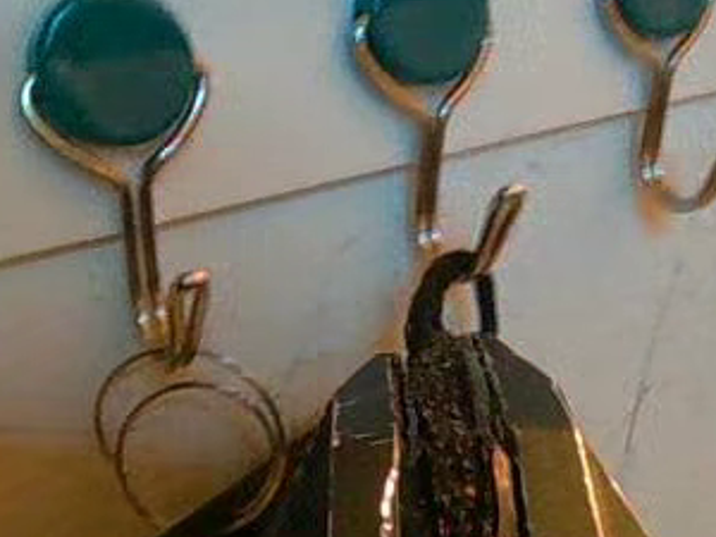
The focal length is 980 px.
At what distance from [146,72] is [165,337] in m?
0.032

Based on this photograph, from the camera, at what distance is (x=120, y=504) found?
119 mm

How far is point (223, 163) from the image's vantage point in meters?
0.118

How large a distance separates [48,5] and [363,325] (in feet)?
0.189

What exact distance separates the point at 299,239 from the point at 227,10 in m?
0.030

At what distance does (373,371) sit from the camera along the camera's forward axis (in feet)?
0.308

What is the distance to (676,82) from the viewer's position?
153 millimetres

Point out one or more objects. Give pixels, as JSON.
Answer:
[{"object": "silver key ring", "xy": [177, 421]}]

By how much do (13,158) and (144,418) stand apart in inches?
1.39

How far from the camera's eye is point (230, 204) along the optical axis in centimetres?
12.0

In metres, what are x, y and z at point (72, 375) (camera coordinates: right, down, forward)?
(-0.034, 0.013, 0.114)

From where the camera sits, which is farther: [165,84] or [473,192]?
[473,192]

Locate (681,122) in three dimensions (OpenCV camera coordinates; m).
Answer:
(0.051, -0.023, 0.155)

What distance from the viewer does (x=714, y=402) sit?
0.566 feet

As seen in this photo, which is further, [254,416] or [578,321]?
[578,321]

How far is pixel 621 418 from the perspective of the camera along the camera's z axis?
0.162 meters

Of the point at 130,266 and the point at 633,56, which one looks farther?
the point at 633,56

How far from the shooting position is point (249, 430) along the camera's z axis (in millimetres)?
126
